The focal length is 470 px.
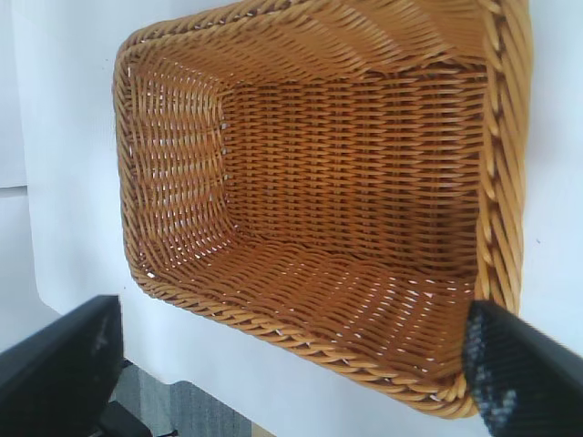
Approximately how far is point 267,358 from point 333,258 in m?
0.134

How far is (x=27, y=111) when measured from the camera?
24.39 inches

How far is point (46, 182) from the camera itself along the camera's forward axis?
0.621m

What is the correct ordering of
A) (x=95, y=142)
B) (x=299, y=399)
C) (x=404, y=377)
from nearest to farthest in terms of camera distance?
(x=404, y=377)
(x=299, y=399)
(x=95, y=142)

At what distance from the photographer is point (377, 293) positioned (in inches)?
10.69

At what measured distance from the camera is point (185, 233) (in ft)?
1.209

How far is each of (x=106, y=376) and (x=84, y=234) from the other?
0.518 meters

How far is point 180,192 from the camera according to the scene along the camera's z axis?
1.195ft

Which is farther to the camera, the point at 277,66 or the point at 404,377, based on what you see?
the point at 277,66

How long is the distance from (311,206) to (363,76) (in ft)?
0.316

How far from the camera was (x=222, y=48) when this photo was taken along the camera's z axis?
0.917 feet

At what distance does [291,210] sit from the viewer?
0.340 metres

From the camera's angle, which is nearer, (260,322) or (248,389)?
(260,322)

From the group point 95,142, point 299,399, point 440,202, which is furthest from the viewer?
point 95,142

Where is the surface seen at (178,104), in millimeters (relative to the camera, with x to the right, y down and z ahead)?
(-88, -86, 350)

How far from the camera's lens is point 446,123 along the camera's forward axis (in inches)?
10.13

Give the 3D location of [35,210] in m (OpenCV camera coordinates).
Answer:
(-0.369, -0.008, 0.660)

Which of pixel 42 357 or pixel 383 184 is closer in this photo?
pixel 42 357

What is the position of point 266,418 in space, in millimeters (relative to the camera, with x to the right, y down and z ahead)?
(-24, 180, 412)

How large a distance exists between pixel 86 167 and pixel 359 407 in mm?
409

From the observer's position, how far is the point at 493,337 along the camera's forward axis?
0.105 m

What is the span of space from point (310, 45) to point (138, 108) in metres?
0.146

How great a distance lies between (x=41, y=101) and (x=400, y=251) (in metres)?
0.520
